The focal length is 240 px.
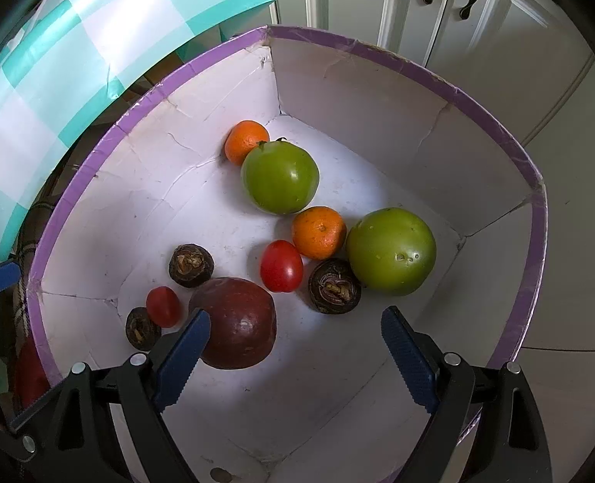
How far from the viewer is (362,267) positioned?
0.552 feet

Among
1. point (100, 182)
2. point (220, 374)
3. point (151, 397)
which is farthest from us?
point (220, 374)

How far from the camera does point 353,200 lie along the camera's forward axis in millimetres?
217

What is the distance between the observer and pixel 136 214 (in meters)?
0.186

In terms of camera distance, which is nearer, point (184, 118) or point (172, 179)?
point (184, 118)

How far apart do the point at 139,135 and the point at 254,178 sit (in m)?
0.103

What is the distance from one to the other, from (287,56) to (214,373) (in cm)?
29.7

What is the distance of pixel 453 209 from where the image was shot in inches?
7.54

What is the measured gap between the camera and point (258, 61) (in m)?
0.167

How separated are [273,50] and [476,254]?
257 mm

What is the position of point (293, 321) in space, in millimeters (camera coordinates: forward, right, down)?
(195, -3, 68)

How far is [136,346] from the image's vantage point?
0.567 ft

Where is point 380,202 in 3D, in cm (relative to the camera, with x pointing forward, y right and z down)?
(21.6, 7.9, -3.7)

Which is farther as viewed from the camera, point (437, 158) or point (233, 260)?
point (233, 260)

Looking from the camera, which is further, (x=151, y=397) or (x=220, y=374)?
(x=220, y=374)

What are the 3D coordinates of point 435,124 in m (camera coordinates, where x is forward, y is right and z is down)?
(0.143, 0.106, -0.090)

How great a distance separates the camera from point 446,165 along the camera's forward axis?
0.542ft

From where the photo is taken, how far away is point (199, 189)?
22.9 centimetres

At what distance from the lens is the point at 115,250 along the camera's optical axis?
18.3cm

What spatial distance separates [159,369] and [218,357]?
0.247 feet

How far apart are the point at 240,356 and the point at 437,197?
0.216m

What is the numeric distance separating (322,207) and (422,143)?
103 millimetres

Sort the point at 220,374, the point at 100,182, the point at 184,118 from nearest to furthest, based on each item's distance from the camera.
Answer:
the point at 100,182, the point at 184,118, the point at 220,374
